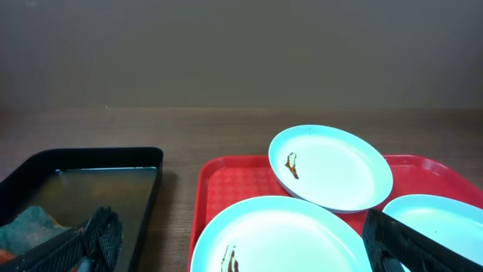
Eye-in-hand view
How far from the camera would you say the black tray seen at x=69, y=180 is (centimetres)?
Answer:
Along the camera's viewing axis, the black tray seen at x=69, y=180 is 35.3 centimeters out.
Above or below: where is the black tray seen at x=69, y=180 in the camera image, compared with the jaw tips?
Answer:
The black tray seen at x=69, y=180 appears above the jaw tips in the camera image.
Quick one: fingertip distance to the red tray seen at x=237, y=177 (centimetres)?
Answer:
Right now, the red tray seen at x=237, y=177 is 28.3 centimeters from the gripper tips.
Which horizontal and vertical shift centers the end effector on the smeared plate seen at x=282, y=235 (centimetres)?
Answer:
Lining the jaws up with the smeared plate seen at x=282, y=235 requires a translation of 4.8 centimeters right and 15.8 centimeters down.
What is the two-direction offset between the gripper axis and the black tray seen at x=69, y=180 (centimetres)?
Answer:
To center the black tray seen at x=69, y=180 on the tool axis, the gripper moves 25.0 centimeters left and 14.1 centimeters down.
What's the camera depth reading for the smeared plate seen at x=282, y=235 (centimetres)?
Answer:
The depth of the smeared plate seen at x=282, y=235 is 28.7 centimeters.
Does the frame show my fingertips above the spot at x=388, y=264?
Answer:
Yes.
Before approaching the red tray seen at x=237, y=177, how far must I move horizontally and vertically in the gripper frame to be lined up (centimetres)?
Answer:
The alignment correction needed for the red tray seen at x=237, y=177 in gripper coordinates is 0.7 centimeters left and 14.9 centimeters down.
